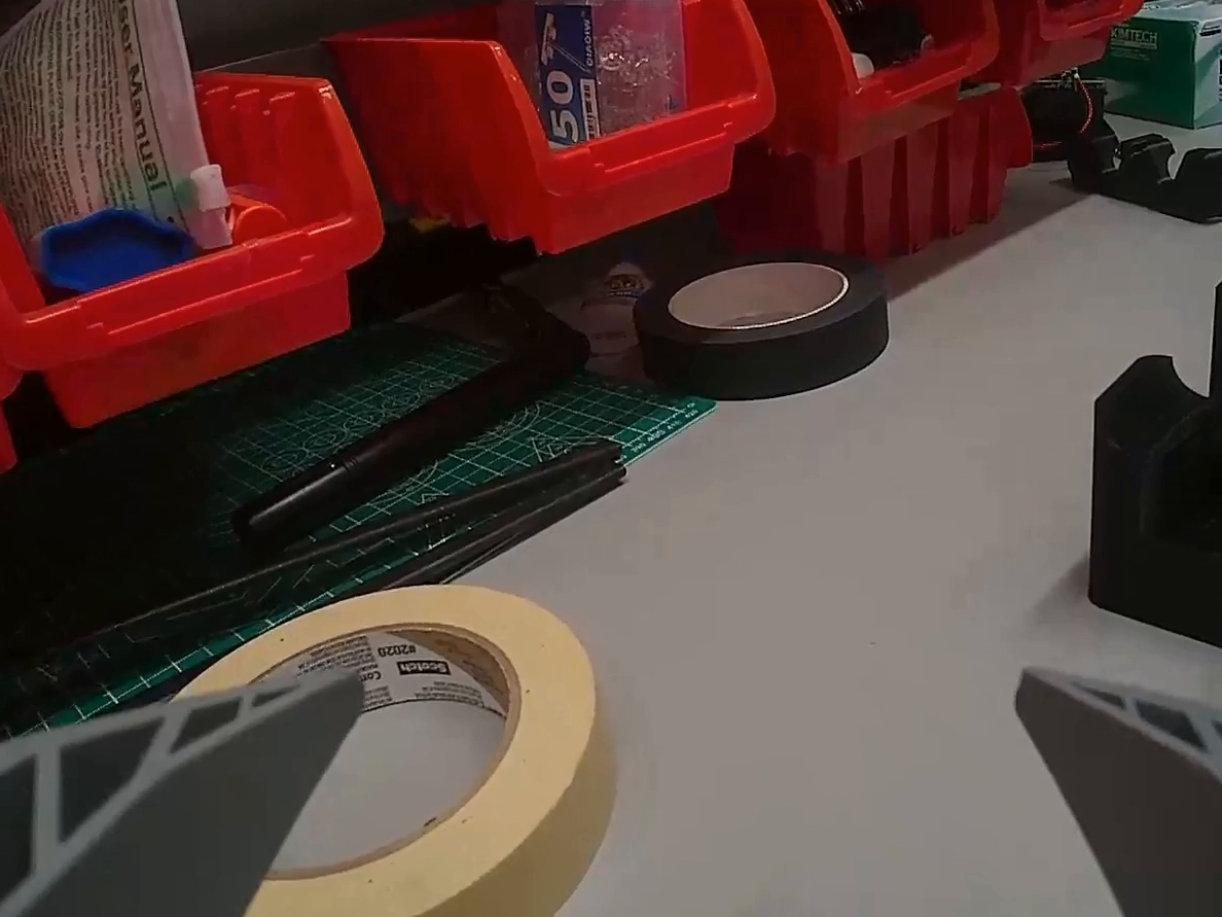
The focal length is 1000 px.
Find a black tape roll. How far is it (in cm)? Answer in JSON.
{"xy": [792, 322], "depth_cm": 40.0}
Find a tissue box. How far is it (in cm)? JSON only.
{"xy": [1194, 61], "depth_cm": 65.4}
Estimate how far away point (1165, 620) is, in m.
0.245
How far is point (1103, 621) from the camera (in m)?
0.254
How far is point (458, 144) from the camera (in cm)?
33.9
